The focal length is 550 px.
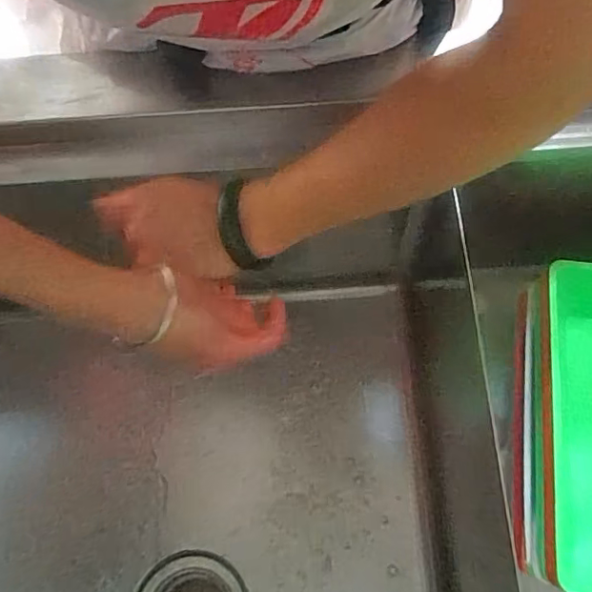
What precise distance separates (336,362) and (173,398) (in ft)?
0.595

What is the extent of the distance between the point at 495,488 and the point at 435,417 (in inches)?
3.42

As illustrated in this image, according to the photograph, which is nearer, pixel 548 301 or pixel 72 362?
pixel 548 301

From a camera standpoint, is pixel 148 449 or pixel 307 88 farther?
pixel 148 449

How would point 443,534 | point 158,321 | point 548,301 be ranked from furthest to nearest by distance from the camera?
point 443,534 → point 548,301 → point 158,321

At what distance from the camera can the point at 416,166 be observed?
0.272 metres

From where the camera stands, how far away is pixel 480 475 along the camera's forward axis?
21.25 inches

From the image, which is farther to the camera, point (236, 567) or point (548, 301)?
point (236, 567)

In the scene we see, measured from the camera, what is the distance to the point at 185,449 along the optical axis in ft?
1.998

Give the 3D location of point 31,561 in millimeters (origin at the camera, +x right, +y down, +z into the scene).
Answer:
(-249, 251, 575)

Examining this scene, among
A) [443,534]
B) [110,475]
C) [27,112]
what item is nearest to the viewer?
[27,112]

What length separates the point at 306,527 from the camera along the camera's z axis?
57.7 cm

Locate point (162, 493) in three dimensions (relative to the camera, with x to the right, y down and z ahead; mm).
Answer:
(-134, 201, 599)

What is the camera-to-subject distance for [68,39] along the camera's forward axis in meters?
0.392

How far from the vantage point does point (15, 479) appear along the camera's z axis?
60.1 centimetres

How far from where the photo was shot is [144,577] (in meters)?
0.575

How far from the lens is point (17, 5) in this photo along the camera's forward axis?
384mm

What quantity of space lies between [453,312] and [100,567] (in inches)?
17.05

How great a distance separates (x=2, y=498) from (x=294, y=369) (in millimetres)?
314

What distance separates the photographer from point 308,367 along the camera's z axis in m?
0.615

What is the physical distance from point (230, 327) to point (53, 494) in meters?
0.358

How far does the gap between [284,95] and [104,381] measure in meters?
0.389

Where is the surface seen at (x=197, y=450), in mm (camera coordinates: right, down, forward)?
(-100, 161, 607)
